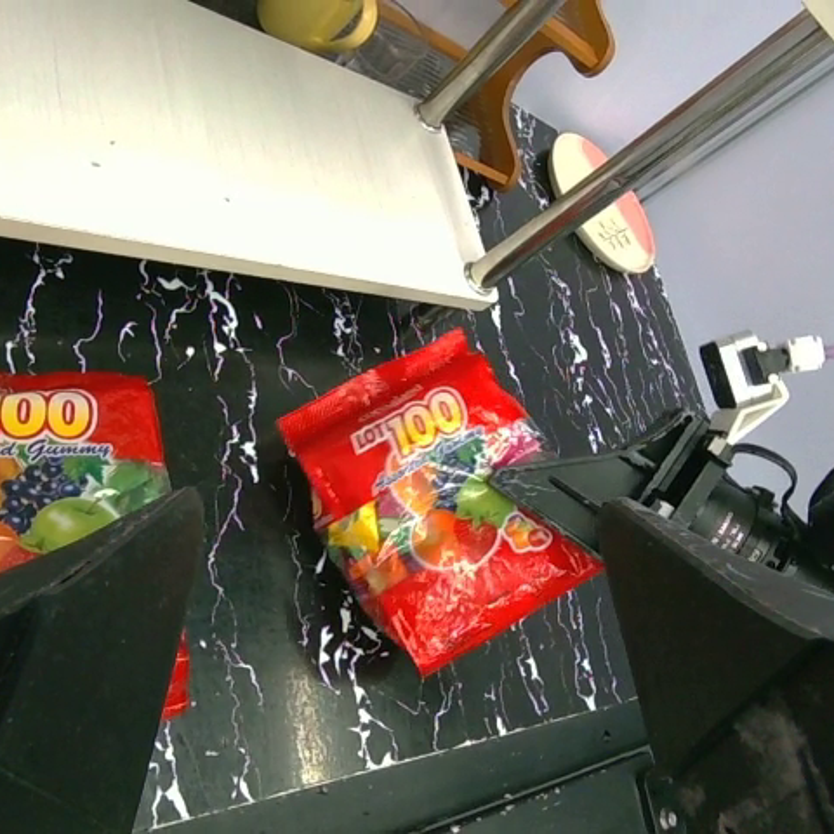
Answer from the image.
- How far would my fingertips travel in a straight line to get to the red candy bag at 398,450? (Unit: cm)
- about 24.9 centimeters
